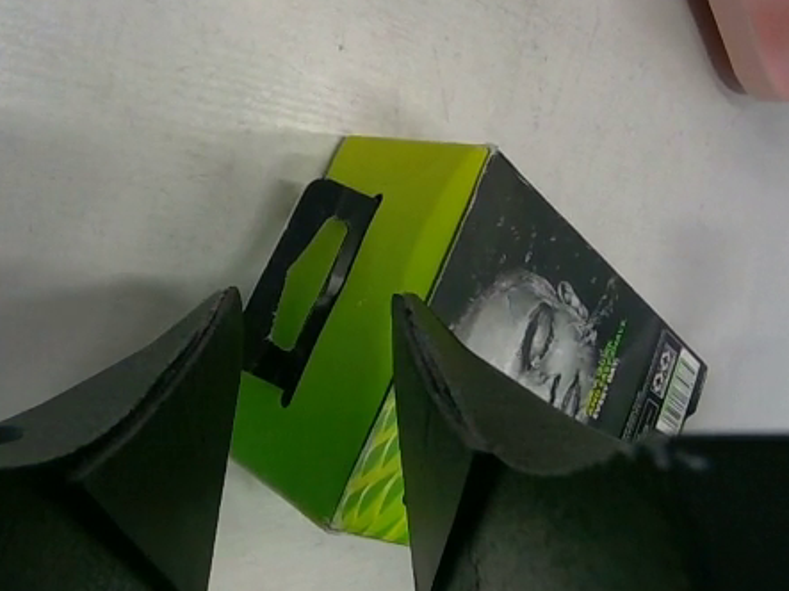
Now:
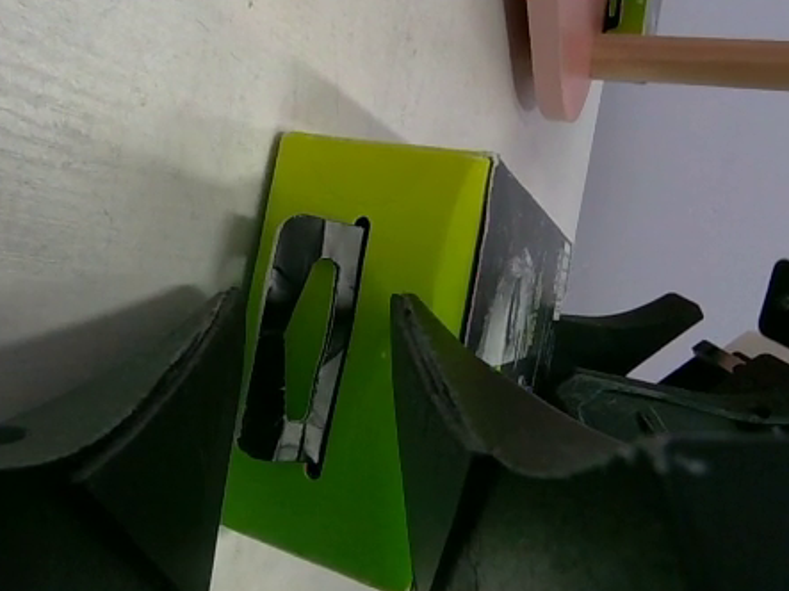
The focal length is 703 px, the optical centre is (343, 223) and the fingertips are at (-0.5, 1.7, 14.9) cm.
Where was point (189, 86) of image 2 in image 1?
[288, 115]
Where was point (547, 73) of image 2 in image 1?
[744, 56]
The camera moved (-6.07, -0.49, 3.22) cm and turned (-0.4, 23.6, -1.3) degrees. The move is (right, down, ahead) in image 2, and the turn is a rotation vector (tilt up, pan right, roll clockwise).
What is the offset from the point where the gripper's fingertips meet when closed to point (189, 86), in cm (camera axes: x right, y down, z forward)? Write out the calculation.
Match in image 1: (288, 115)
Lens distortion: small
Corrected for the turn = (288, 115) rotated by (0.4, -23.6, 1.3) degrees = (-29, 91)
Shift in x = -29 - 189 = -218 px
Pixels from centre = -29 - 343 = -372 px
Depth = (focal length * move right - pixels from centre * move ahead) / shift = (703 * (-6.07) - (-372) * 3.22) / (-218) = (-4267.21 - (-1197.84)) / (-218) = -3069.37 / (-218) = 14.1 cm
Right of the camera = (x - centre x) * depth / focal length = (189 - 343) * 14.1 / 703 = -3.1 cm
Down from the camera = (y - centre y) * depth / focal length = (86 - 223) * 14.1 / 703 = -2.7 cm
Offset = (right, down, depth) - fingertips = (-3.1, -2.7, 14.1) - (-0.5, 1.7, 14.9) = (-2.6, -4.4, -0.8) cm
Between the fingers? no
